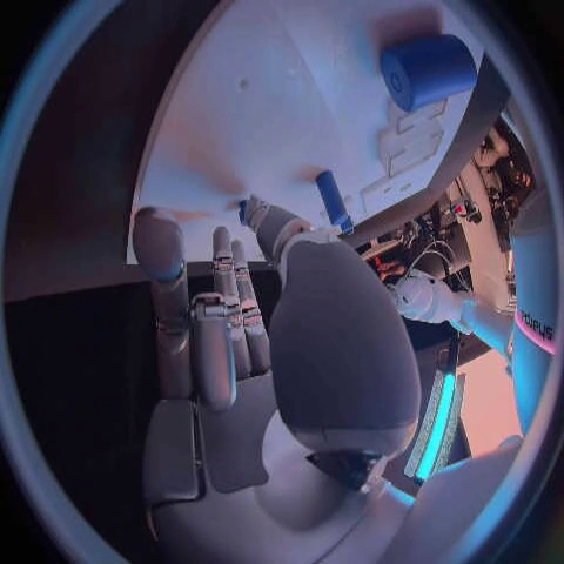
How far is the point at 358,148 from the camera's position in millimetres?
117

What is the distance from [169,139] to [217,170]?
0.130 feet

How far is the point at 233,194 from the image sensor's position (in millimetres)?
125

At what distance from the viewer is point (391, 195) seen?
8.66 inches

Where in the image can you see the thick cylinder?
(429,71)

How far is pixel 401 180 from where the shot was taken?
175 millimetres

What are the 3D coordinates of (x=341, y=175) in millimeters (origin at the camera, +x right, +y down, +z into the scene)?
(70, -93, 150)

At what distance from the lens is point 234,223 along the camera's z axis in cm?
16.5

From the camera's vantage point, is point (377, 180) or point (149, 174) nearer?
point (149, 174)

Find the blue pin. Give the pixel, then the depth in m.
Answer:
(333, 200), 0.121 m

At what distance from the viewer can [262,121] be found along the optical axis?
77 mm

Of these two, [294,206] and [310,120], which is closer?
[310,120]

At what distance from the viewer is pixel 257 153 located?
97mm

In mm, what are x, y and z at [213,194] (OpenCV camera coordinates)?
(-52, -57, 116)

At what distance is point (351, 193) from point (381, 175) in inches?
1.83

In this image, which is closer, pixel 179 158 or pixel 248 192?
pixel 179 158

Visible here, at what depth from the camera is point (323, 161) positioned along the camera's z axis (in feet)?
0.408

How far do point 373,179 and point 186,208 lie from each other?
0.219 metres

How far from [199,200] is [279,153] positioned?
0.070 metres
